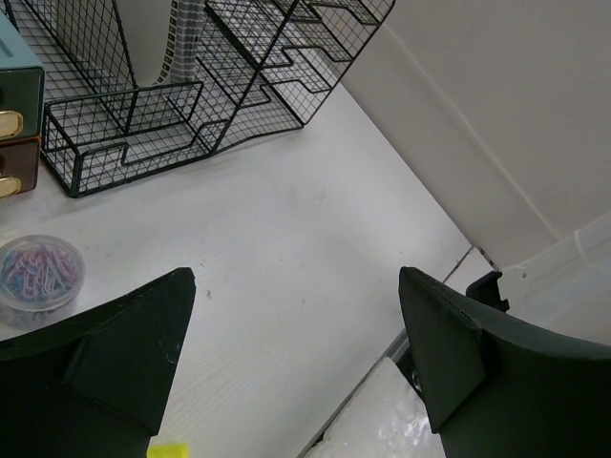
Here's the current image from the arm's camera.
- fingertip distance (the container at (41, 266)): 23.4 cm
